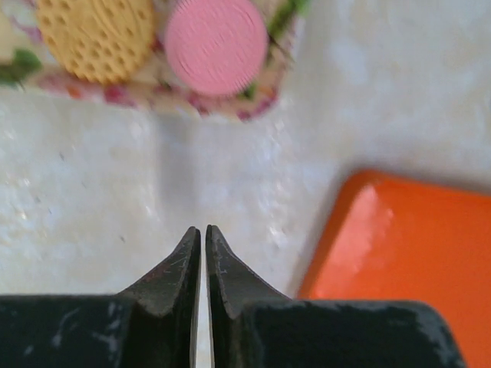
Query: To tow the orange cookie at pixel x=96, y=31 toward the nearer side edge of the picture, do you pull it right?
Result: no
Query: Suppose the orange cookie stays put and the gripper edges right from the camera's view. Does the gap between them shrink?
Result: no
